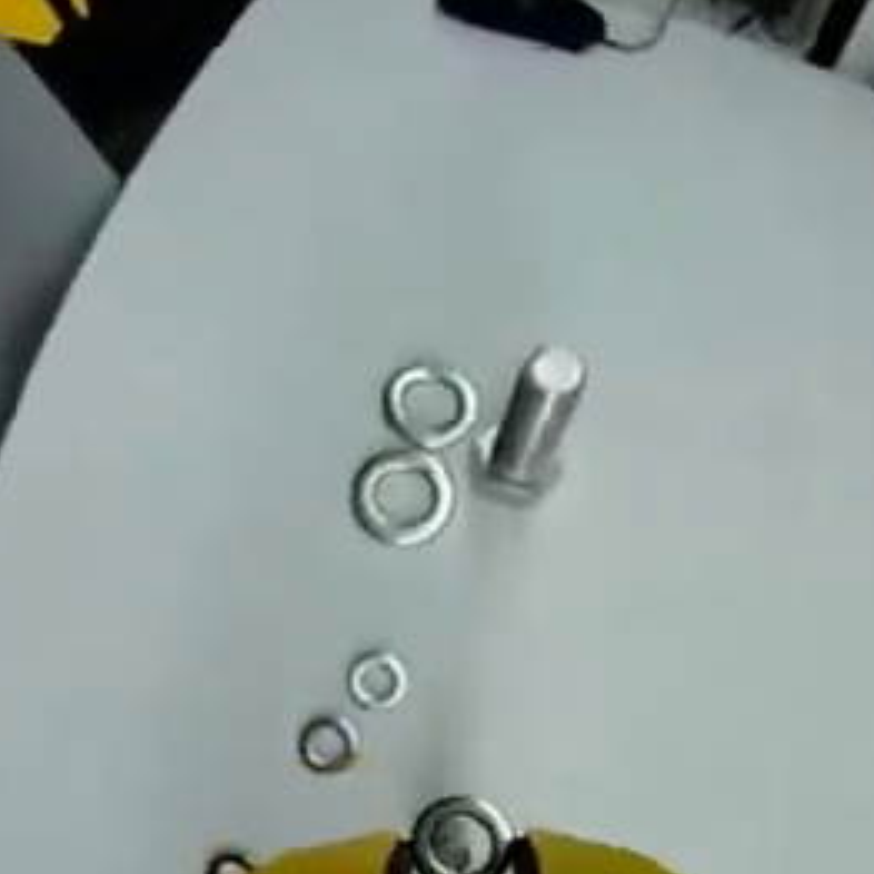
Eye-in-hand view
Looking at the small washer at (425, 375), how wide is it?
3.4 cm
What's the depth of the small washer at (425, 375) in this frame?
26.7 cm
